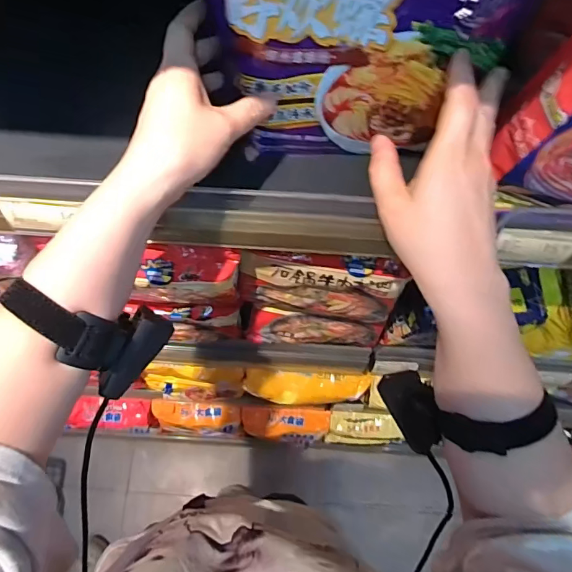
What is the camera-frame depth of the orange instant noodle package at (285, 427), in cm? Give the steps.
Opposite edges: (241, 422), (329, 426)
Real size across the view: about 22.1 cm
Size in pixels = sqrt((329 - 241)^2 + (426 - 422)^2) = 88 px
Focal length: about 440 px
Distance = focal length * real size / size in pixels = 440 * 22.1 / 88 = 110.5 cm
